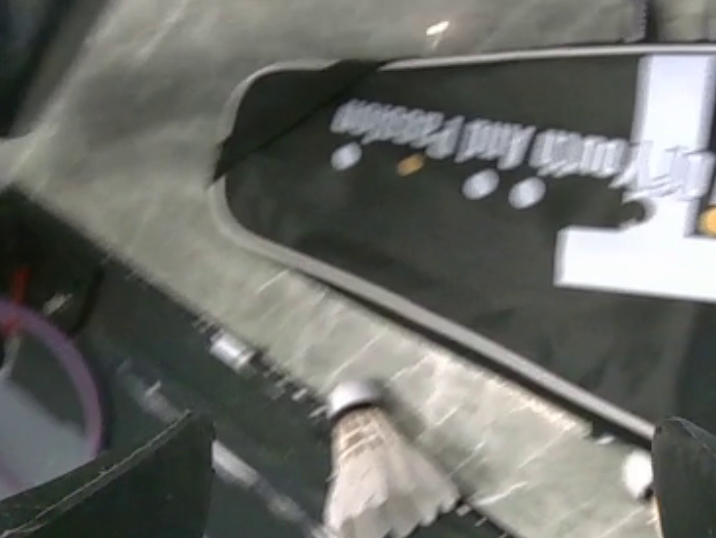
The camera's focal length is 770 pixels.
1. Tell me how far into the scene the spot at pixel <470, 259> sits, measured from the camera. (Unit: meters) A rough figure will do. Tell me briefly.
The range from the camera to the spot at pixel <470, 259> is 0.36m.
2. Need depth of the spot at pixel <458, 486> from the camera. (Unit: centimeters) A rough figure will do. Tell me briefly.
The camera sees the spot at pixel <458, 486> at a depth of 39cm.
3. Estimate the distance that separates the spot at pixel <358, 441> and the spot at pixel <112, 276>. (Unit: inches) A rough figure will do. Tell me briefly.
From the spot at pixel <358, 441> to the spot at pixel <112, 276> it is 9in.
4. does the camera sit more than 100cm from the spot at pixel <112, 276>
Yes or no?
No
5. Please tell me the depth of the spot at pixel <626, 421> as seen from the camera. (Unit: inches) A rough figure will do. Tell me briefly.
The spot at pixel <626, 421> is at a depth of 12in.
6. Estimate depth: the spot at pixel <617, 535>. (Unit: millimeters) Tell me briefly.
The z-distance from the camera to the spot at pixel <617, 535> is 348mm.
